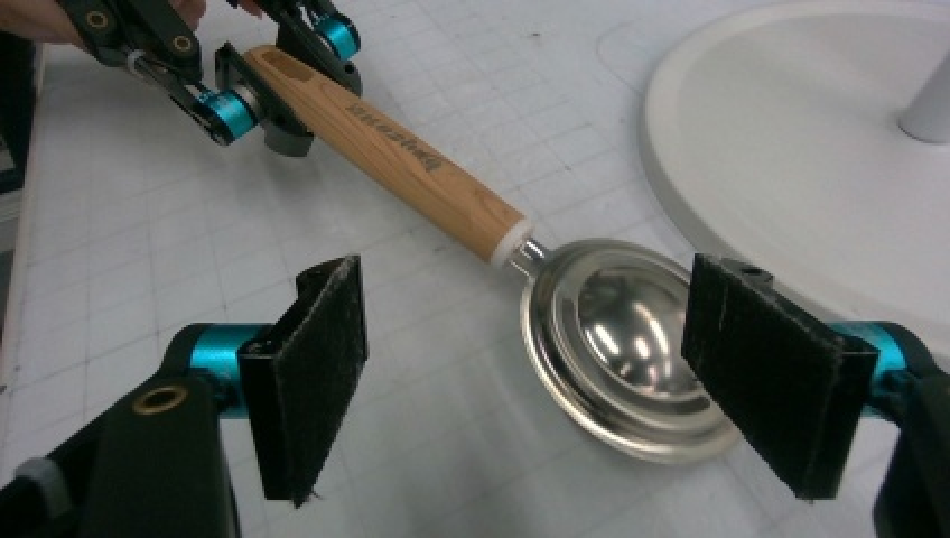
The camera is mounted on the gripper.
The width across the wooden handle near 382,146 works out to 1.9 cm.
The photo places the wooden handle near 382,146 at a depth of 15.8 cm.
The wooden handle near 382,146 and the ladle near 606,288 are 8.4 cm apart.
